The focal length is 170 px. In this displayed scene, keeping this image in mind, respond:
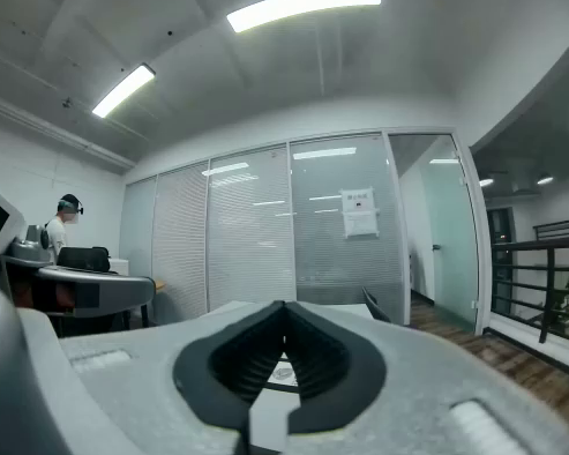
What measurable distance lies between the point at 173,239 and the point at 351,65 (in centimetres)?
353.4

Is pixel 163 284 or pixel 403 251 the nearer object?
pixel 403 251

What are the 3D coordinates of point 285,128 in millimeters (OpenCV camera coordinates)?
(17, -1232, 1986)

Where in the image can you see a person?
[65, 218]

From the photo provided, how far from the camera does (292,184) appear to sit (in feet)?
6.19

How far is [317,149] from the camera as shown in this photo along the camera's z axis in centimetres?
186.2

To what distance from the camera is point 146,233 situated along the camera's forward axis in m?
2.40

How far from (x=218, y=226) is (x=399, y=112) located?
2.66m

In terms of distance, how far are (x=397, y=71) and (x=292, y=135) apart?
1893 millimetres

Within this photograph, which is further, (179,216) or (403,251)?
(179,216)

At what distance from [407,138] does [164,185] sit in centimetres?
349.1

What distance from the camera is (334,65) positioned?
1717 mm

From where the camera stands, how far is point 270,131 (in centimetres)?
203.2

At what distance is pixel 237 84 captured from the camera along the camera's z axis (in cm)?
213.0

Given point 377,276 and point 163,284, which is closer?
point 377,276

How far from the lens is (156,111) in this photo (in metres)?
2.34

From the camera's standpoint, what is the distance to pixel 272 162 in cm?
197.1

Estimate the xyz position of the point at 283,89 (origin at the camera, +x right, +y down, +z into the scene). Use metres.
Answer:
(-0.011, -1.937, 2.043)
